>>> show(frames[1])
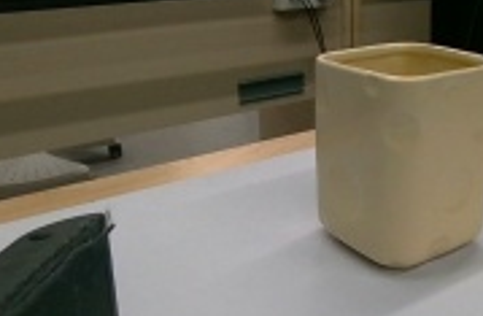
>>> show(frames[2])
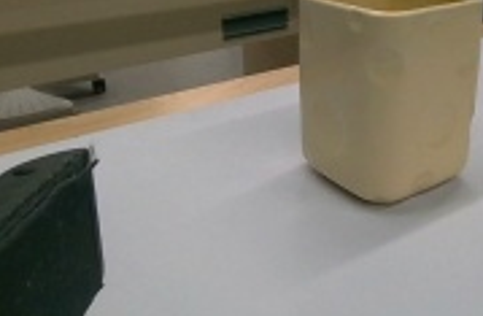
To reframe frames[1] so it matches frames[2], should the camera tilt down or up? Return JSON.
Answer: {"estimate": "down"}
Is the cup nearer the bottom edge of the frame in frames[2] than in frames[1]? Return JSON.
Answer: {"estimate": "no"}
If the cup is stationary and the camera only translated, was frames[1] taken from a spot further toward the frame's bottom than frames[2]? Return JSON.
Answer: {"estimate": "no"}
